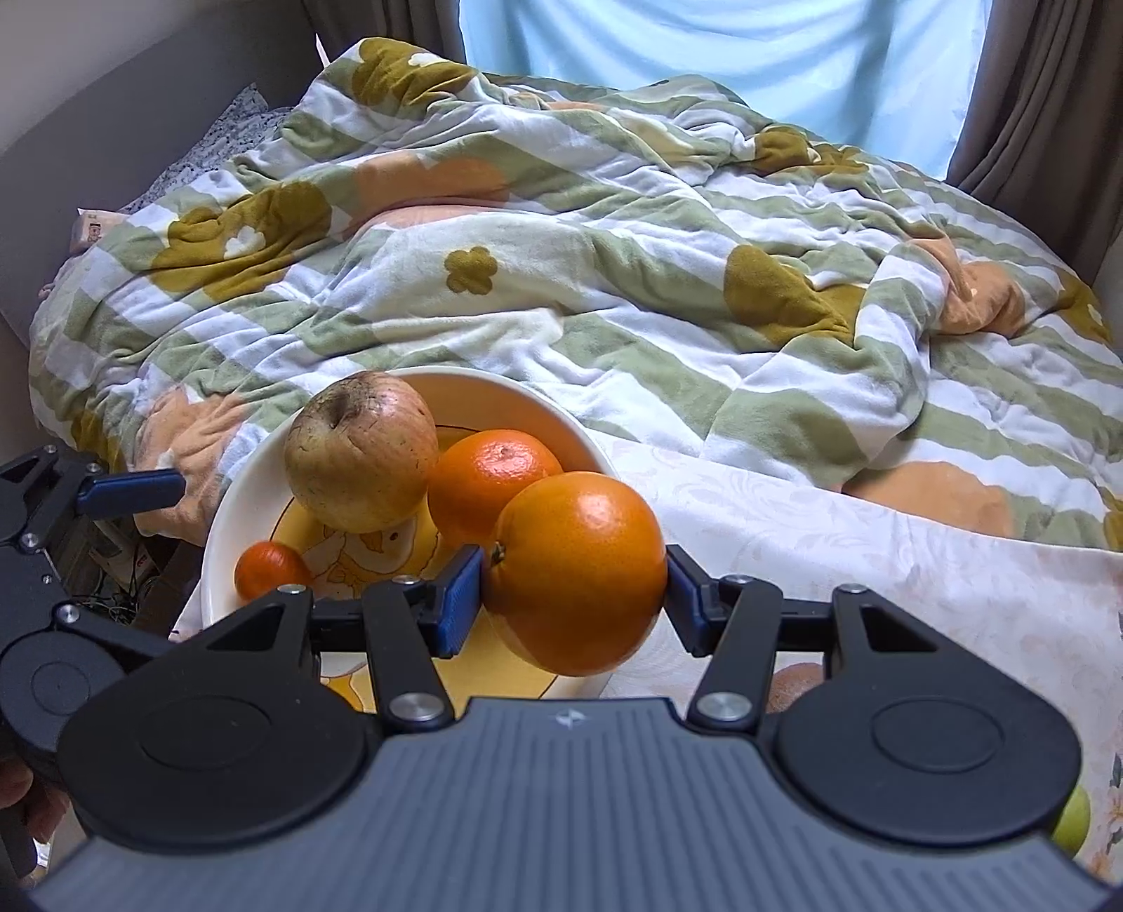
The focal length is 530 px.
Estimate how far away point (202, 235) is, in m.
0.636
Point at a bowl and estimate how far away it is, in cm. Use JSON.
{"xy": [465, 400], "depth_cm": 24.9}
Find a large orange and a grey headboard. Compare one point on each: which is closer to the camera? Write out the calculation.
Large orange: at (575, 581), depth ≈ 11.0 cm
Grey headboard: at (184, 77), depth ≈ 71.6 cm
Comparison: 11.0 < 71.6
Closer to the camera: large orange
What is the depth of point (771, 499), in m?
0.252
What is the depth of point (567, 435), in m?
0.227
